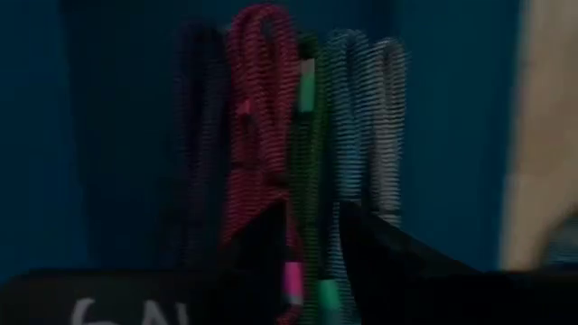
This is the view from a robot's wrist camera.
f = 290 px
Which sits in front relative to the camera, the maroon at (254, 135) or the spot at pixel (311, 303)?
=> maroon at (254, 135)
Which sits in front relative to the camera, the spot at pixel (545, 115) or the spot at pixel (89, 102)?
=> spot at pixel (89, 102)
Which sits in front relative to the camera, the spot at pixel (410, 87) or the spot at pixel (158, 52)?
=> spot at pixel (158, 52)
